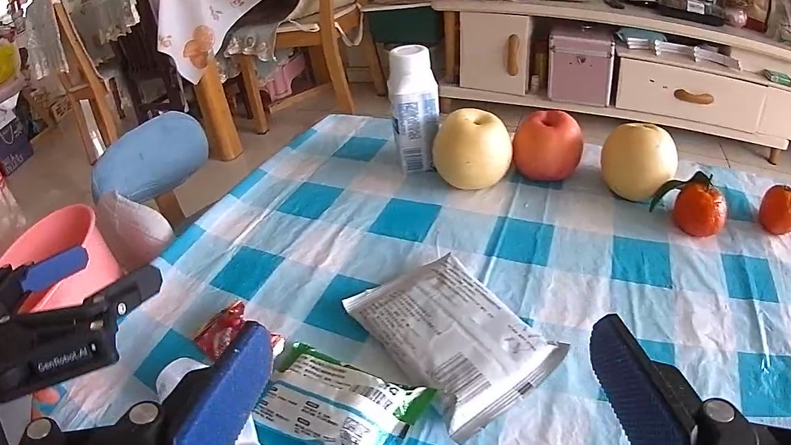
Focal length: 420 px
Determine the distance from the fruit at (549, 137) to the snack packet at (454, 337). Measure in cm. Round it.

About 23 centimeters

Judging by the image, how wide do you think the apple at (472, 150) is, in cm? Round it.

About 8 centimeters

If I'm looking through this camera, how far away is the apple at (472, 150), in cm? Round it.

About 40 centimeters

Report the depth value at the snack packet at (454, 337). Measure in cm. Round it.

About 27 centimeters

